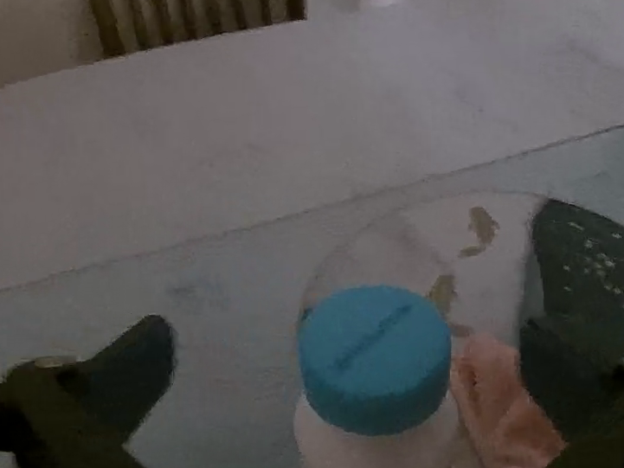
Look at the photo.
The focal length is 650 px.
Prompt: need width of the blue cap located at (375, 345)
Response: 3.7 centimeters

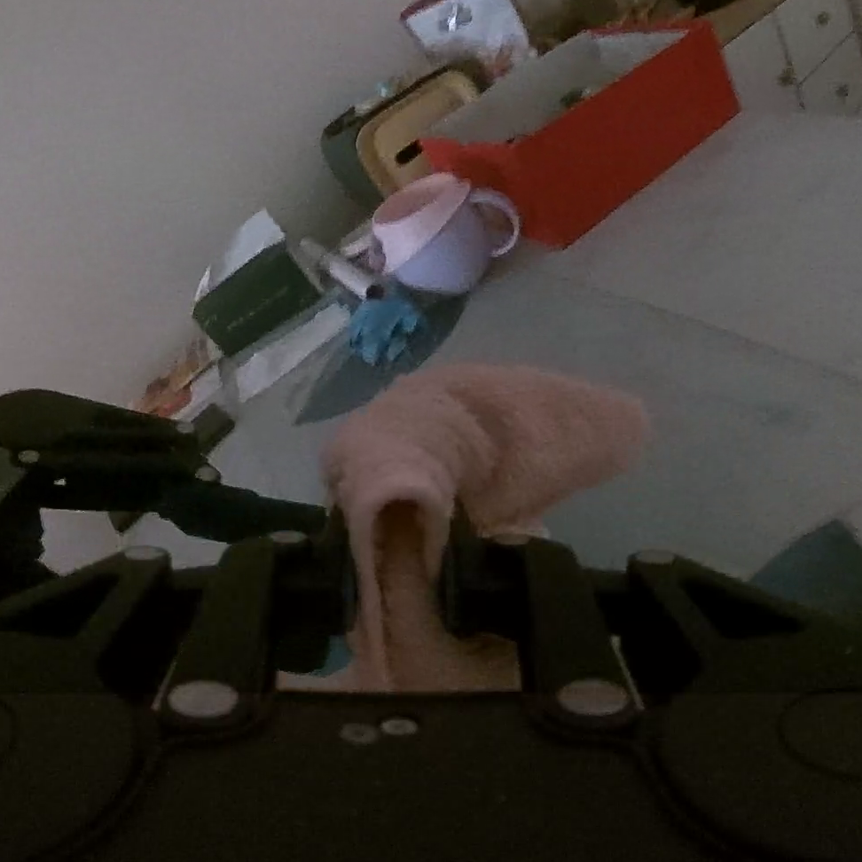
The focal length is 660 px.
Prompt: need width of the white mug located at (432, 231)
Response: 11.6 centimeters

